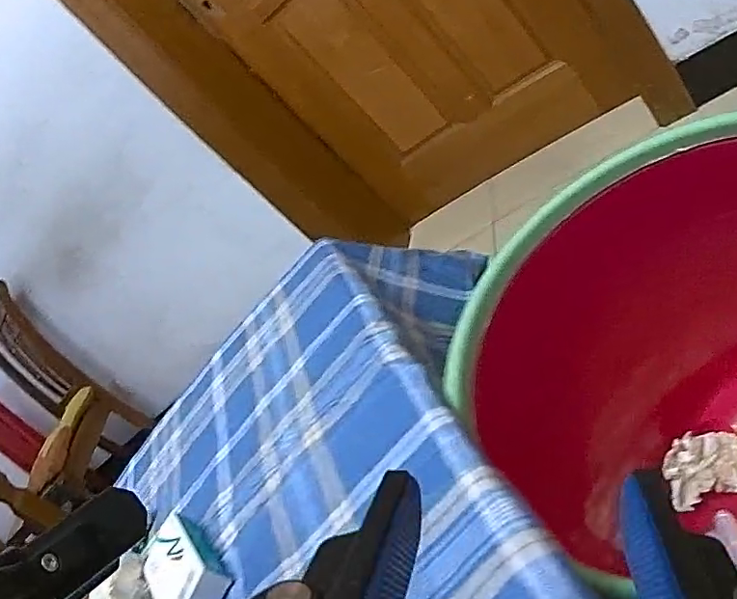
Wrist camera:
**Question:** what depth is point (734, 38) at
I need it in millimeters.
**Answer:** Estimated at 1020 mm.

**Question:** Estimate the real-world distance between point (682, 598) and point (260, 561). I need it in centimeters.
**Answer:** ~25.7 cm

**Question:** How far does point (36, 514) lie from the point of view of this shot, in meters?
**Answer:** Somewhere near 1.313 m.

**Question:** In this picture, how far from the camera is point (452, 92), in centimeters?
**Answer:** Roughly 147.3 cm from the viewpoint.

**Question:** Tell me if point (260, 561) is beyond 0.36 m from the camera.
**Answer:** no

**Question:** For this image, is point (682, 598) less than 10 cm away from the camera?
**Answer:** yes

